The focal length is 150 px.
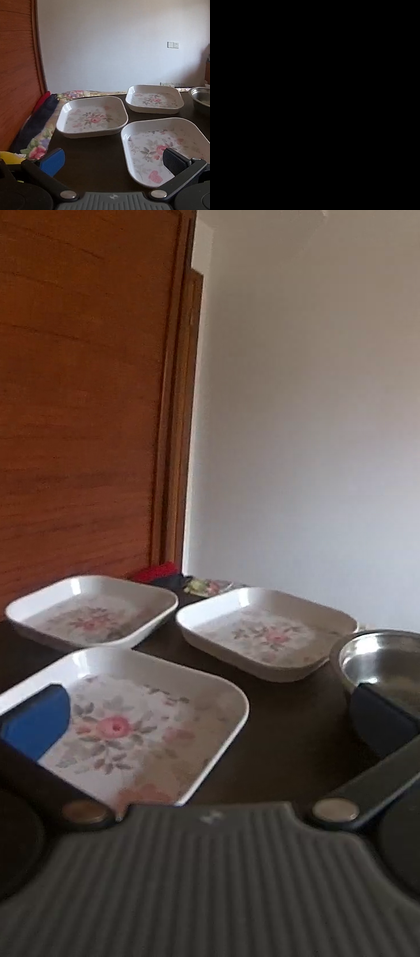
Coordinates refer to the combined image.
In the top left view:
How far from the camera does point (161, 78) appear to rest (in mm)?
1961

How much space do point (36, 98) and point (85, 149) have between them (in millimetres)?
903

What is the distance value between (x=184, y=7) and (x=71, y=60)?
1.669 metres

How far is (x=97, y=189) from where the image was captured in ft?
0.580

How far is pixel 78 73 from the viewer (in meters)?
2.008

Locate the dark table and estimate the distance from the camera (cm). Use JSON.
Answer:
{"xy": [92, 162], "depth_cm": 22.0}

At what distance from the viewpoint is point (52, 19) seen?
1688 millimetres

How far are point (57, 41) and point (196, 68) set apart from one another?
192.6 centimetres

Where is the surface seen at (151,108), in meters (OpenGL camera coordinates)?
(0.100, -0.007, -0.320)

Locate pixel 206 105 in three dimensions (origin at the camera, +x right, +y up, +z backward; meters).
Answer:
(0.211, 0.002, -0.269)

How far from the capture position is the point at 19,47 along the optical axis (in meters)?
0.782

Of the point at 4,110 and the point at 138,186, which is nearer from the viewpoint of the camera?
the point at 138,186

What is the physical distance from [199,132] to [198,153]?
39 millimetres

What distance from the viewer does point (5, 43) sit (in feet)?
2.083

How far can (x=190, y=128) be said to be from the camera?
0.247 m

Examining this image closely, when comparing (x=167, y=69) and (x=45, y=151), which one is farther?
(x=167, y=69)

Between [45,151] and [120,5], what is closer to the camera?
[45,151]

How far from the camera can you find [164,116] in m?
0.314
